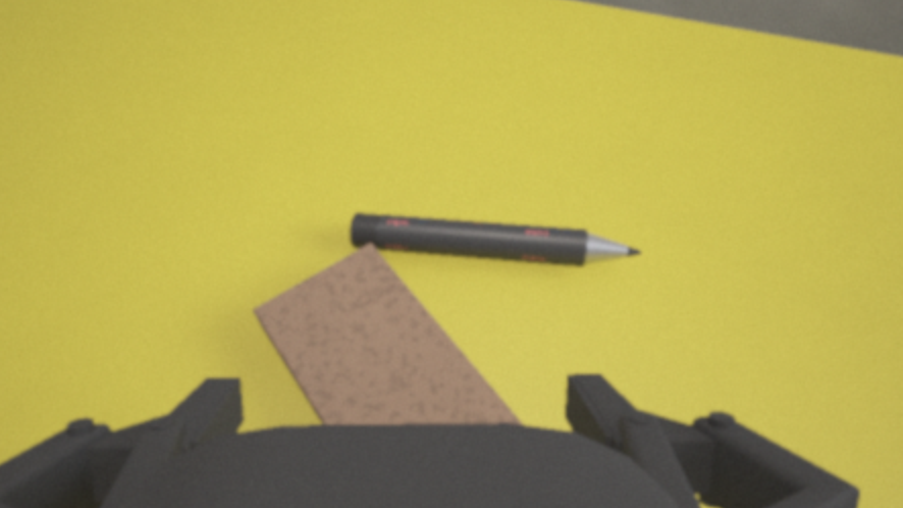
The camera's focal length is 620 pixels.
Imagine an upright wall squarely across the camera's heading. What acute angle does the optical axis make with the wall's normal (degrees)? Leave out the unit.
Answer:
52
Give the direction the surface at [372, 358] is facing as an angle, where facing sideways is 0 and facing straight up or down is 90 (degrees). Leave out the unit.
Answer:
90
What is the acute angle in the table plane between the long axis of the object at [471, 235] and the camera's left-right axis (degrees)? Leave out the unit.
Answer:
8
